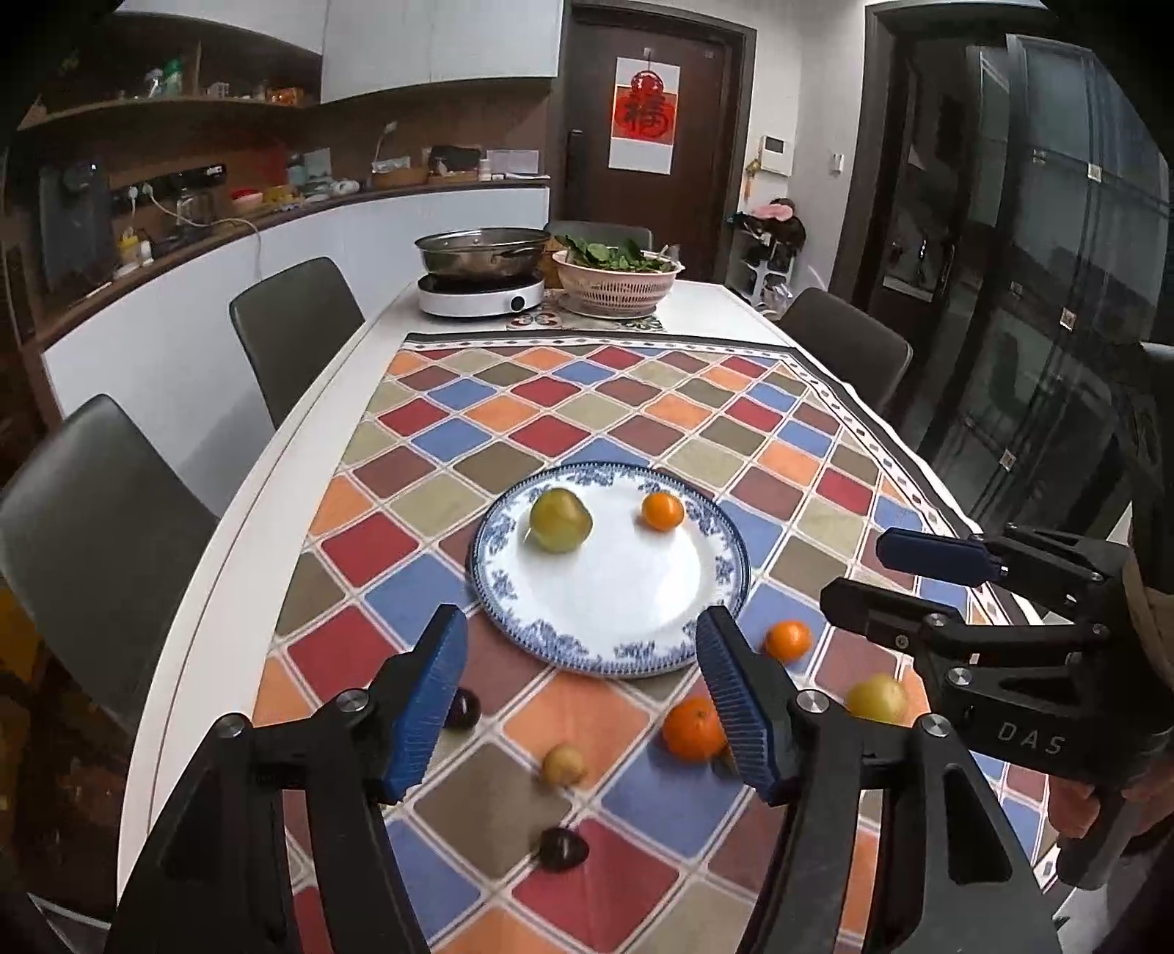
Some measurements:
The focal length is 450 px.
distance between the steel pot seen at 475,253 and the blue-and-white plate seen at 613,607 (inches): 26
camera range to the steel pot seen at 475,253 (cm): 68
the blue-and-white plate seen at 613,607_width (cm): 21
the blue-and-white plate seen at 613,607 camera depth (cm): 32
